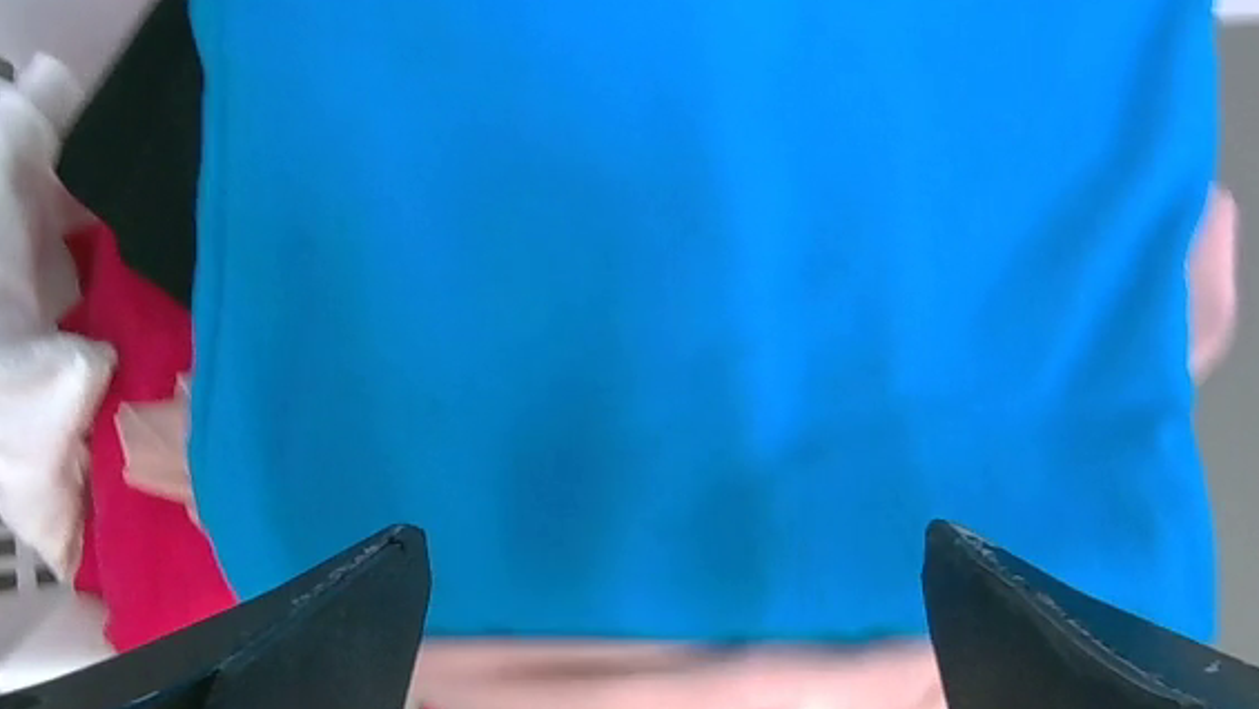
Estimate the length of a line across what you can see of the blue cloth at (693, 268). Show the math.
Real span: about 23.0 cm
Endpoints: (199, 268), (1182, 268)
Span in pixels = 1182 - 199 = 983 px
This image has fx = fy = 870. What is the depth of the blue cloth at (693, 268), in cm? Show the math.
Depth = focal length * real span / span in pixels = 870 * 23.0 / 983 = 20.4 cm
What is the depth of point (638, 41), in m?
0.193
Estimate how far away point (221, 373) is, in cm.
18.5
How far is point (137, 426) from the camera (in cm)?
21.0
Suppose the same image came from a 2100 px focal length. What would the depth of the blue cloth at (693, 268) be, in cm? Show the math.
Depth = focal length * real span / span in pixels = 2100 * 23.0 / 983 = 49.1 cm
